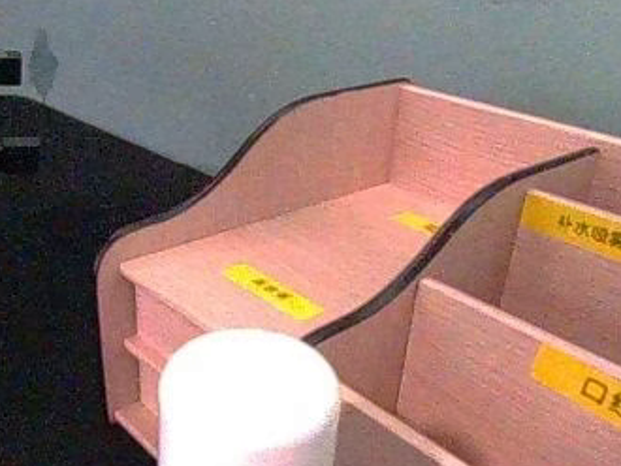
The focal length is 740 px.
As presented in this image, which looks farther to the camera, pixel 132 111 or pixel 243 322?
pixel 132 111

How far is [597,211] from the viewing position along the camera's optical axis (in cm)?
28.5

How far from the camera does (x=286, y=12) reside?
1.815 ft

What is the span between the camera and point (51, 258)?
19.37 inches

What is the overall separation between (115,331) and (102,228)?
239mm

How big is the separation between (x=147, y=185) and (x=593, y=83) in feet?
1.158

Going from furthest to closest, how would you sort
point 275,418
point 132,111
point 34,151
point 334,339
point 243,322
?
point 132,111 > point 34,151 > point 243,322 > point 334,339 > point 275,418

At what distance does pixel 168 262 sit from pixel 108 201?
0.964 feet

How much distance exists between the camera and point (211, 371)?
13.6 centimetres

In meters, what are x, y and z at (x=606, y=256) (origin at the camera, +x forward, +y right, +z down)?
(0.284, 0.105, 0.009)

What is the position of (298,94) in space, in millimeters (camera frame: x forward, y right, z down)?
(567, -11, -101)

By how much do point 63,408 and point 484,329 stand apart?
208 millimetres

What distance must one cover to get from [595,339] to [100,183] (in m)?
0.446

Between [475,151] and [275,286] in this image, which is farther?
[475,151]

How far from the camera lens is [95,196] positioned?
599mm

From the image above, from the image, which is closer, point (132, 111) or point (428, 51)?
point (428, 51)

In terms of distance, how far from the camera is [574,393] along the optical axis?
23.5cm

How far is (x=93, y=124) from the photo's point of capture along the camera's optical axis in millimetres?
776

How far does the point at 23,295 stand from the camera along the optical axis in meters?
0.443

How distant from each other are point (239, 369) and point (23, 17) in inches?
31.16

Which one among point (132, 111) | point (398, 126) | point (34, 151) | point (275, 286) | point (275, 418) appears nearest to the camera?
point (275, 418)

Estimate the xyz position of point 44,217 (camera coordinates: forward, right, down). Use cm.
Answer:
(55.3, -20.5, -1.3)

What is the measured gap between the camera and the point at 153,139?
710mm
